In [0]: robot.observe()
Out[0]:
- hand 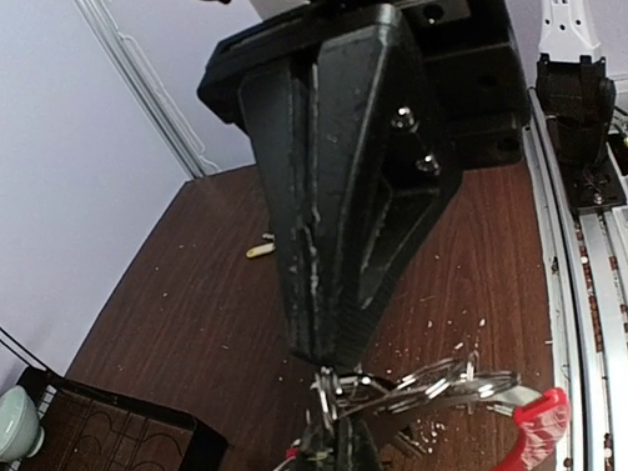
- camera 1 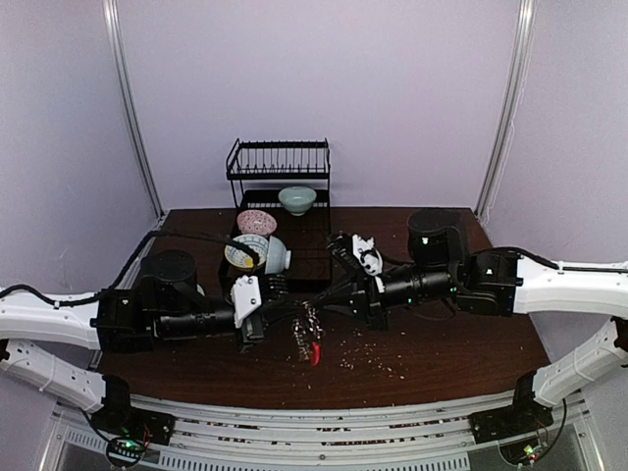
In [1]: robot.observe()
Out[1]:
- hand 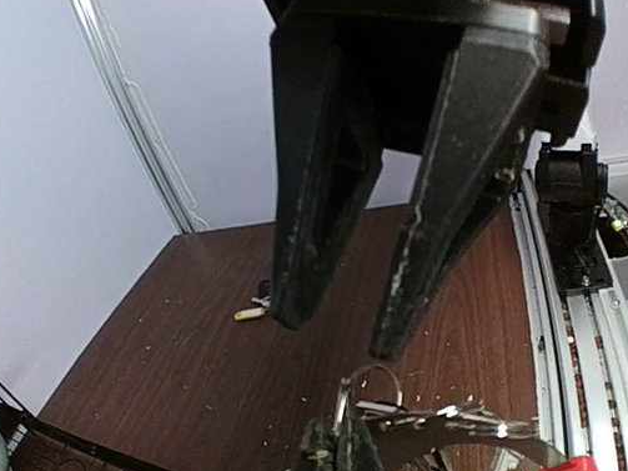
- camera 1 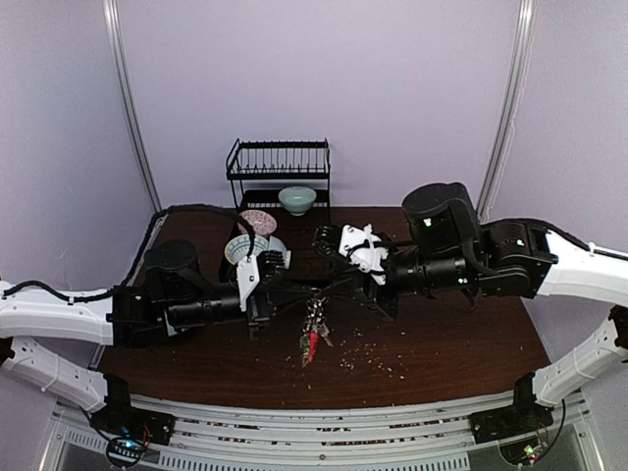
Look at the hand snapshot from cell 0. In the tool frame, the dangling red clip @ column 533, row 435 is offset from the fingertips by 5.8 cm right, 1.4 cm down and 0.5 cm forward.
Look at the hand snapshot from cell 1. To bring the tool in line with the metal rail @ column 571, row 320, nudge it right.
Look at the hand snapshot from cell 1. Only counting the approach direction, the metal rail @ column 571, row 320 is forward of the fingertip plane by 26.4 cm.
